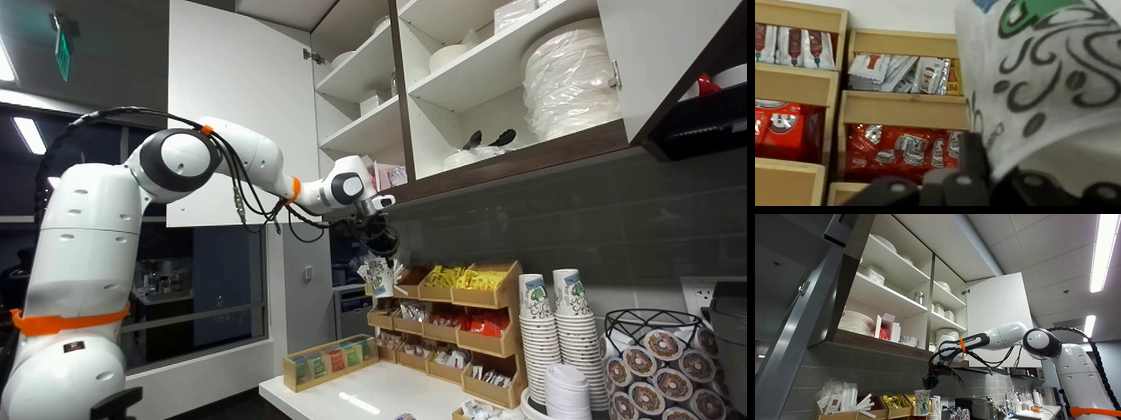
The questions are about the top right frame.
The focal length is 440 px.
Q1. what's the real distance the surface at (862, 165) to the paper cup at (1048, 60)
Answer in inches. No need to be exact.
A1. 15 in

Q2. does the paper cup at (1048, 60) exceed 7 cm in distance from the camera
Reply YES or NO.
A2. YES

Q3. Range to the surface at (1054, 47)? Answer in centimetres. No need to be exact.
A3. 15 cm

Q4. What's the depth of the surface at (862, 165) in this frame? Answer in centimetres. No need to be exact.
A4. 51 cm

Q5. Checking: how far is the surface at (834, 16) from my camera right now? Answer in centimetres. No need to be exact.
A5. 56 cm

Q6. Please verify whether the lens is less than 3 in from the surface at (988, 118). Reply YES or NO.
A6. NO

